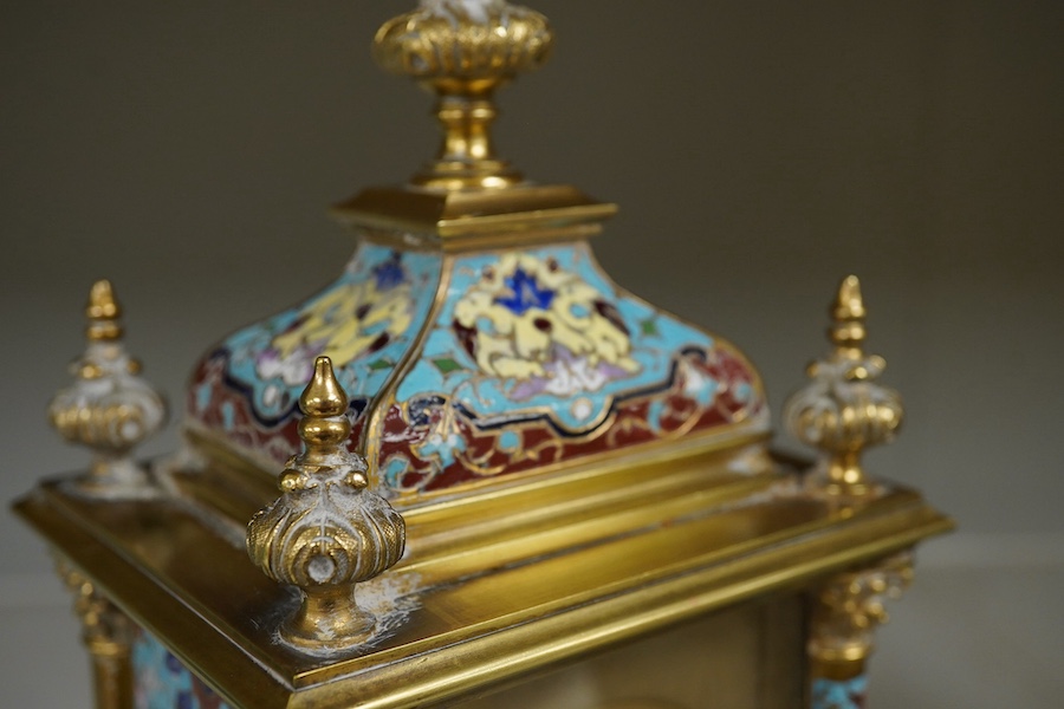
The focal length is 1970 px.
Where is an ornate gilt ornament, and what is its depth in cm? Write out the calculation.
Position in the image: (325, 527)
Endpoints: (325, 357), (328, 652)
Apparent size = sqrt((328 - 325)**2 + (652 - 357)**2) = 295 px
Physical size ~ 4.8 cm
Distance = focal length * physical size / apparent size = 1970 * 4.8 / 295 = 32.1 cm
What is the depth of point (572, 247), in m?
0.41
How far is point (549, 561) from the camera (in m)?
0.36
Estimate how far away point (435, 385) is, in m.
0.36
